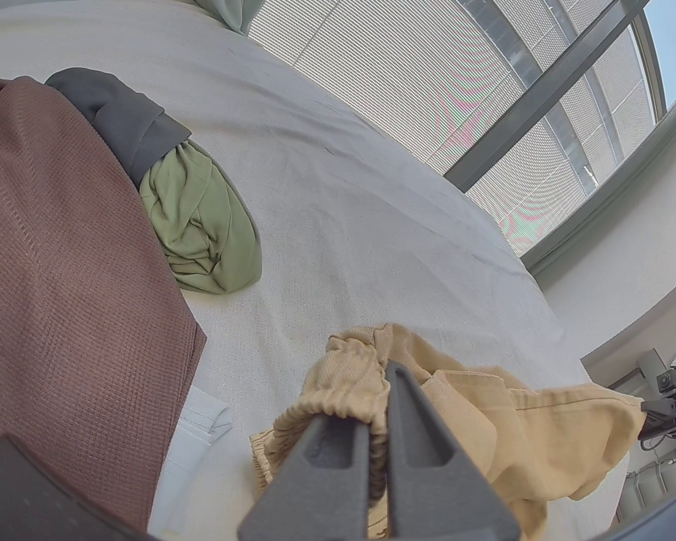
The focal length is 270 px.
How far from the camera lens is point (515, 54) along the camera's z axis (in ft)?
2.85

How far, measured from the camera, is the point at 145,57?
0.946 feet

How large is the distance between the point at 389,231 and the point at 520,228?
169.9 cm

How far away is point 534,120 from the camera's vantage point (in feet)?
3.34

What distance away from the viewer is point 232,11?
24.55 inches

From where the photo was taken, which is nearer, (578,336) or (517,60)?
(517,60)

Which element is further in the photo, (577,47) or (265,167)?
(577,47)

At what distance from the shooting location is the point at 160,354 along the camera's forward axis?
143 millimetres

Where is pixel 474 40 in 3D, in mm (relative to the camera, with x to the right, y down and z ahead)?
(597, -1022, 828)

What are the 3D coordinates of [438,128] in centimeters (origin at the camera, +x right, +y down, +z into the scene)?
(50.6, -71.6, 117.9)

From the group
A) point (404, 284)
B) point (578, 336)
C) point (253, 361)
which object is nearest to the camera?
point (253, 361)

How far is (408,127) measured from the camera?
1.17 metres

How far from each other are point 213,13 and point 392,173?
0.83m

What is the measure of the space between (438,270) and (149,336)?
0.45 m

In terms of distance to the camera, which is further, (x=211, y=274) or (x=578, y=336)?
(x=578, y=336)

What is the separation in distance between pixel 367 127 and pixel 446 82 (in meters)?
0.55

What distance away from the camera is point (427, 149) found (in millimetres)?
1268

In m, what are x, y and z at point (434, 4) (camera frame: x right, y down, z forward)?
(0.369, -1.077, 0.717)

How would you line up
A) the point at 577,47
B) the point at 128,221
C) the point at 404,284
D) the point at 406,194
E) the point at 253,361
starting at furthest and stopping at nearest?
1. the point at 577,47
2. the point at 406,194
3. the point at 404,284
4. the point at 253,361
5. the point at 128,221

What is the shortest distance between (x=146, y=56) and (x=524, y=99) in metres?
1.60

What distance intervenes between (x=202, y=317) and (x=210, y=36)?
741mm

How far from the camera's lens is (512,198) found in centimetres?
142.9

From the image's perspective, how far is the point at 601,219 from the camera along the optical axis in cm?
139.0
